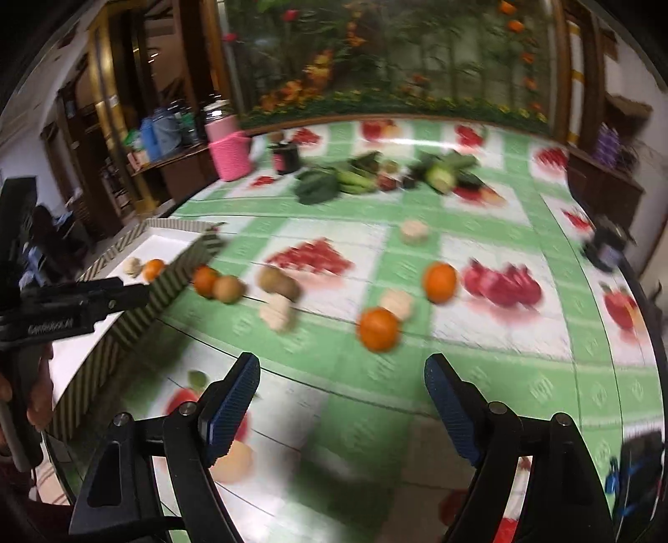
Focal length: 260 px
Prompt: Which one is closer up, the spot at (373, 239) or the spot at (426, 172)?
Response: spot at (373, 239)

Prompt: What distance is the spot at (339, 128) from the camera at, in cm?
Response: 50.6

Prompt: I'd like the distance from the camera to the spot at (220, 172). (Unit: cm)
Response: 49.1

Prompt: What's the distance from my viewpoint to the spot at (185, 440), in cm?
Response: 5.4

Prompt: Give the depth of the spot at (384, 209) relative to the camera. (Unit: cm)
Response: 32.0

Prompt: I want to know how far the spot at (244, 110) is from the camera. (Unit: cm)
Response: 117.6

